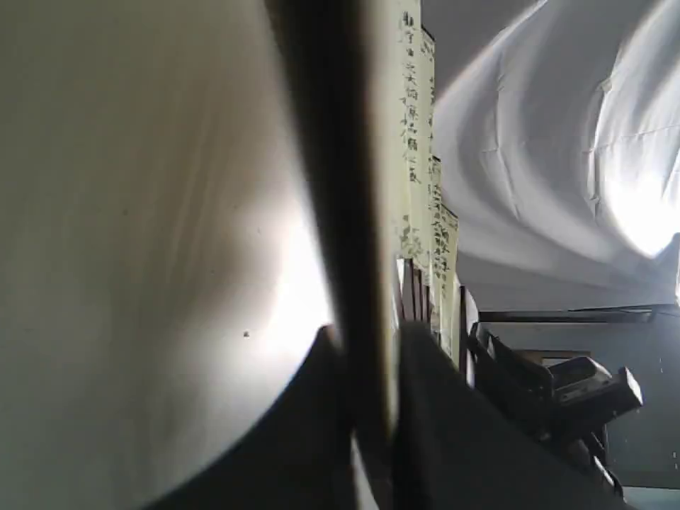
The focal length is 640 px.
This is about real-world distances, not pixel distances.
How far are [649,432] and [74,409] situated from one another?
603.1 centimetres

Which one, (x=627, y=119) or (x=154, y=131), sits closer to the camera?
(x=154, y=131)

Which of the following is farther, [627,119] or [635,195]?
[635,195]

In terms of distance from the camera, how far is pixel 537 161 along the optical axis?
2.05m

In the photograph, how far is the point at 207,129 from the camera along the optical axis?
0.956 ft

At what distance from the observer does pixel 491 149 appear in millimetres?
1998

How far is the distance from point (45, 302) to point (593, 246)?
105.35 inches

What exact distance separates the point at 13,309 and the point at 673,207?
2530 millimetres

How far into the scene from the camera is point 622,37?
1.52 metres

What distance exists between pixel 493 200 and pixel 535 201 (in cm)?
15.4

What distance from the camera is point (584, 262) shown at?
2765mm

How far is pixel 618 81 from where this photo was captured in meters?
1.67

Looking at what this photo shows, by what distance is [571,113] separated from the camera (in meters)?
1.81

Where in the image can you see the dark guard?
(339, 177)

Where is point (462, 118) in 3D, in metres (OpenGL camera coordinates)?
(0.360, 0.401, -1.849)

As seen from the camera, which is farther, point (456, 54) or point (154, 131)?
point (456, 54)

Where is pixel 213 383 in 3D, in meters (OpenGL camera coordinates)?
(-0.057, -0.058, -0.295)

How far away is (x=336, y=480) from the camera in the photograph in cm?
7.0
